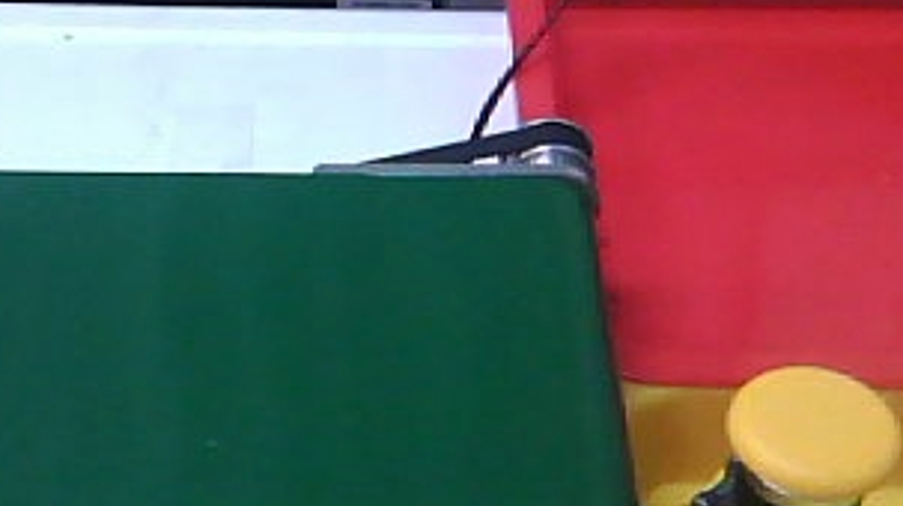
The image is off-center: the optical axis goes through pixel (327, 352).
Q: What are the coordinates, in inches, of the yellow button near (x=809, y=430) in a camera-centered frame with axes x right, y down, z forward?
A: (4.3, 0.7, 13.1)
